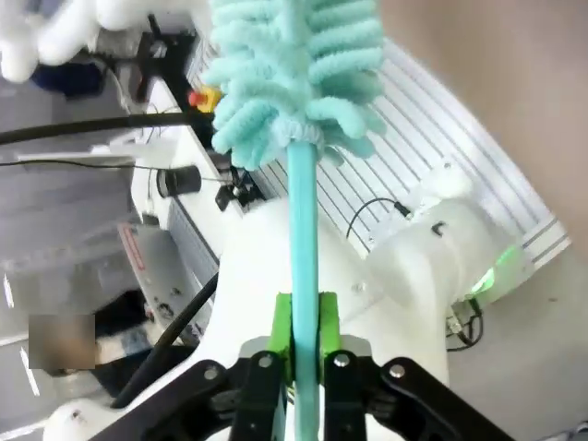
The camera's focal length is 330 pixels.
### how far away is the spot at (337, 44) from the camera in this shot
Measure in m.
Estimated at 0.108 meters.

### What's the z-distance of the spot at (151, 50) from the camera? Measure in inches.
Close to 70.2 inches.

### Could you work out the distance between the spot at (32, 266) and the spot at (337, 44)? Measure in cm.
My estimate is 327.9 centimeters.

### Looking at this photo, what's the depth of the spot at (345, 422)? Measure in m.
Depth: 0.074 meters.

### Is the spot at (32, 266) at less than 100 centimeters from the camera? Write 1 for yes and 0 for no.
0

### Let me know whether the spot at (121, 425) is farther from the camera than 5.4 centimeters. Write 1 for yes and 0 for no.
1

